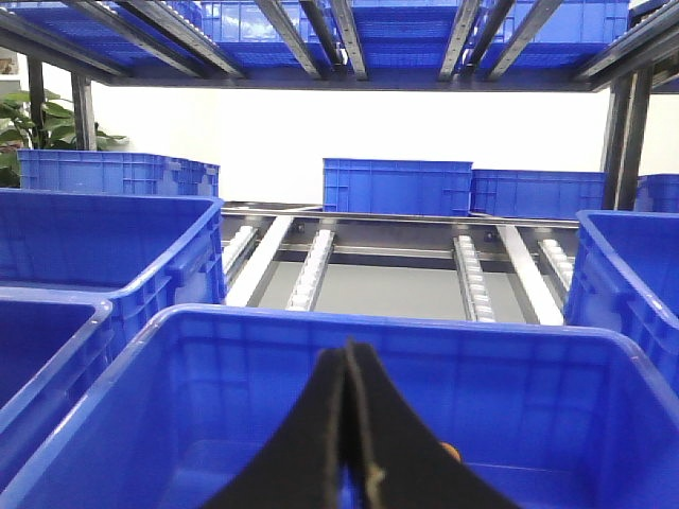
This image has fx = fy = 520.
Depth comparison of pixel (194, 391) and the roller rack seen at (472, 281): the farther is the roller rack seen at (472, 281).
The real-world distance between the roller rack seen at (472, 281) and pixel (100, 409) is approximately 690 mm.
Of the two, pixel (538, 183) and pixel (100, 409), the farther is pixel (538, 183).
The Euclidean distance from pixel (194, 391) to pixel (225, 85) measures 1790 mm.
